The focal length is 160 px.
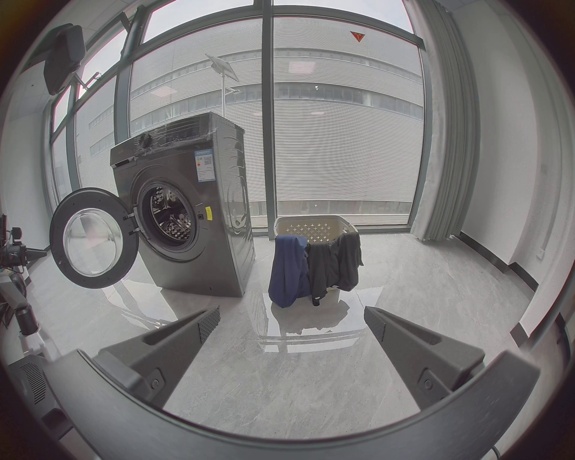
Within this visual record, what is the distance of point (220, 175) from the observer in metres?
0.518

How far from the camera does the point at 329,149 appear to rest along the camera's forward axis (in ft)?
3.817

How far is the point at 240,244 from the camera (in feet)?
2.467

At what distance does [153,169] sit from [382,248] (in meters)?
1.528

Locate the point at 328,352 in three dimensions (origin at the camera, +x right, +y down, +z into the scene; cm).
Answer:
(16.1, 48.2, 50.3)

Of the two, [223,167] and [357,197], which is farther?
[357,197]

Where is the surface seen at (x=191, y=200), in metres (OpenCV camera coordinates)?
(-0.371, -0.111, 0.536)

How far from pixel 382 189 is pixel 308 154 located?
0.772 meters

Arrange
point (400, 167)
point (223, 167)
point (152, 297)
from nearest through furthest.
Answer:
point (223, 167), point (152, 297), point (400, 167)

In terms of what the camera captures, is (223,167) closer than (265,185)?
Yes

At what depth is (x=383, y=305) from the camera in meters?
0.682

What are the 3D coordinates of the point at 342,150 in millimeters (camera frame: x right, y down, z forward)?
(448, -659, 1166)

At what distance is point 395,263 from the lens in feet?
3.211

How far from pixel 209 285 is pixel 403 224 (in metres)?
1.857

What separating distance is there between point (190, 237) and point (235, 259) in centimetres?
22.0

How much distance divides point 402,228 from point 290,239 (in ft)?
4.707

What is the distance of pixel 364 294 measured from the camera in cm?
76.4

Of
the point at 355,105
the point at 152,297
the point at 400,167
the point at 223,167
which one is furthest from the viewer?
the point at 400,167

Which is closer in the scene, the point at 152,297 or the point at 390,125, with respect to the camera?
the point at 152,297

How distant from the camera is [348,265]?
25.52 inches

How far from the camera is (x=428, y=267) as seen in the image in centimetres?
89.3

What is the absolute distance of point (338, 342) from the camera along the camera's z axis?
0.537 m

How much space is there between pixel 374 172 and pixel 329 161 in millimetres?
438
